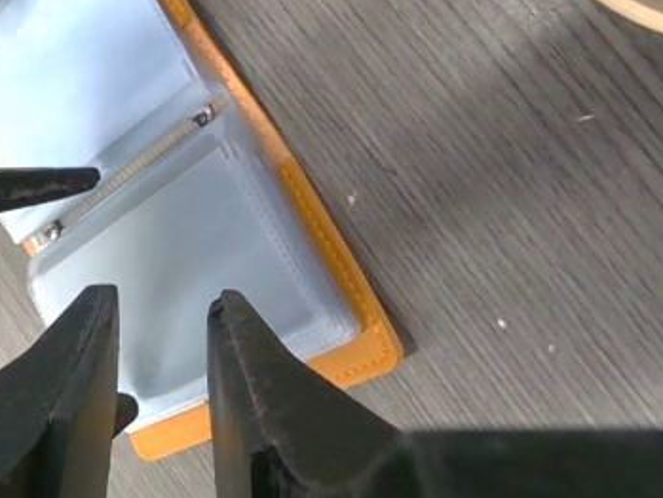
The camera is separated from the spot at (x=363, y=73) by 19.3 cm.
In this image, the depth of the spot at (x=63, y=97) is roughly 22.2 cm.
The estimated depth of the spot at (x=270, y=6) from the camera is 19.7 cm.
